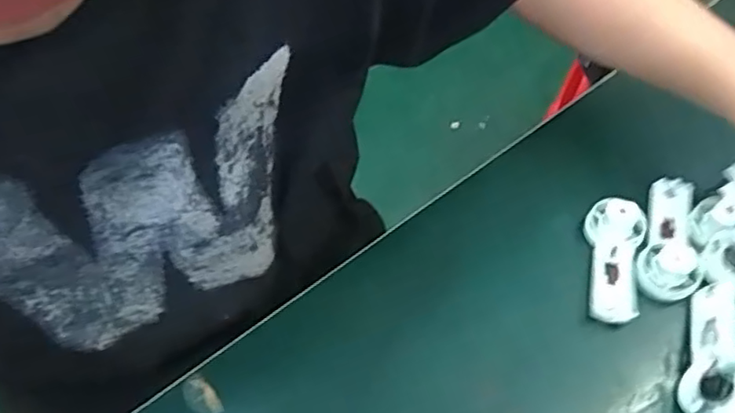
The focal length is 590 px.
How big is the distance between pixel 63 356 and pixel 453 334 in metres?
0.26

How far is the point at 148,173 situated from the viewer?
0.35 meters

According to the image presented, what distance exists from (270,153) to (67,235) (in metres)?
0.13

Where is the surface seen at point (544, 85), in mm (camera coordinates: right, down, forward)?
(451, -307, 1510)

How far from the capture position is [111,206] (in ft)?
1.14

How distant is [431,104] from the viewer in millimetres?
1598

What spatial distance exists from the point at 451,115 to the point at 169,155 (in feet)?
4.24

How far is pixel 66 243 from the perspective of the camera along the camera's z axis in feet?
1.09

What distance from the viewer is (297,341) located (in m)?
0.40

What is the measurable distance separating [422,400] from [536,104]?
1.25 meters

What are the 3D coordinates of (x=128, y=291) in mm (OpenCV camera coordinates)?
(-165, 59, 408)

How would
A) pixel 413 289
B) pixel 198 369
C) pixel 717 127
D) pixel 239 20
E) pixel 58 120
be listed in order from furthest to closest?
pixel 717 127
pixel 413 289
pixel 198 369
pixel 239 20
pixel 58 120

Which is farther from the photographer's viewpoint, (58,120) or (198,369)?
(198,369)

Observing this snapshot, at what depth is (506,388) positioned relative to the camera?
38.7cm

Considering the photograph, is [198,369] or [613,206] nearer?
[198,369]

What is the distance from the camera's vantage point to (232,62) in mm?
310

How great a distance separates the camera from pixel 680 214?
436 millimetres

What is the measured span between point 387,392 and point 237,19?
25.1 cm

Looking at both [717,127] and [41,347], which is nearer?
[41,347]

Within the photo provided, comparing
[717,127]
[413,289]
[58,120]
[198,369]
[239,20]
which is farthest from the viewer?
[717,127]

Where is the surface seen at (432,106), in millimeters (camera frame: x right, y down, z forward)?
(175, -270, 1598)

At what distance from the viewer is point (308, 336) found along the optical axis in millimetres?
405

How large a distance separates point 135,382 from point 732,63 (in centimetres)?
47.5
